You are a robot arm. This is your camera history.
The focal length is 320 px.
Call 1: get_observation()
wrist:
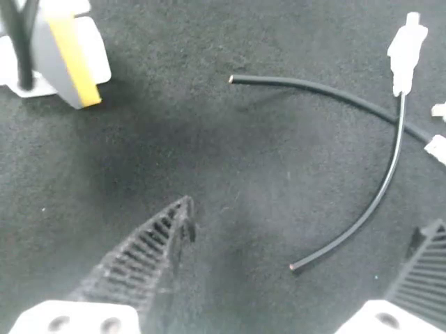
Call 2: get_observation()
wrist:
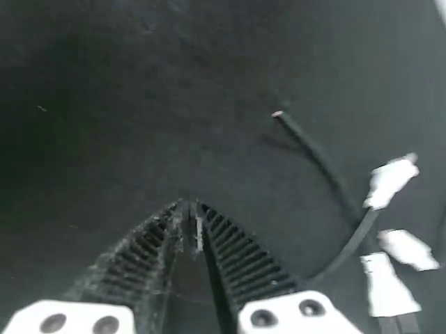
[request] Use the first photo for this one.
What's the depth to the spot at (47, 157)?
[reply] 16.6 centimetres.
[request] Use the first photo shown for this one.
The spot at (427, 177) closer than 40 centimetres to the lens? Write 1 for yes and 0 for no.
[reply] 1
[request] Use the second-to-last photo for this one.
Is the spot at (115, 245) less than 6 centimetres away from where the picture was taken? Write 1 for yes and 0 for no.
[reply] 0
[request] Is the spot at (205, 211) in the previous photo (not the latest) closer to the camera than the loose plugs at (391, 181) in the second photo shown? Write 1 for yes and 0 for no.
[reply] 1
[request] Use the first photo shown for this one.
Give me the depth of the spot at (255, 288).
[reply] 15.8 centimetres.
